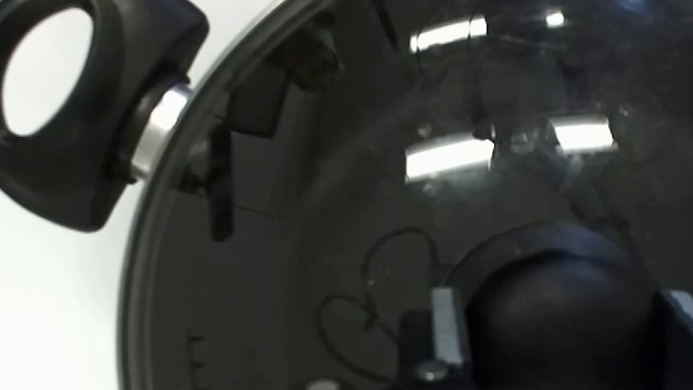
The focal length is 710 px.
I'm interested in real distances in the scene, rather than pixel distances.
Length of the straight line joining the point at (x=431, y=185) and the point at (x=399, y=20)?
48 millimetres
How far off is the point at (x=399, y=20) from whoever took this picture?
206 millimetres
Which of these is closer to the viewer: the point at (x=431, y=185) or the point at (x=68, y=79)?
the point at (x=431, y=185)
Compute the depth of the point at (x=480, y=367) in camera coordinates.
156 millimetres
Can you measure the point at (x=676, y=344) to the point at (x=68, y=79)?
305 millimetres
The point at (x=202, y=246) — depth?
215 millimetres
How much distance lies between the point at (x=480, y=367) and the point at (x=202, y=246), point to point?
96 millimetres
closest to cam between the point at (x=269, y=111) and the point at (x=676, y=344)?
the point at (x=676, y=344)
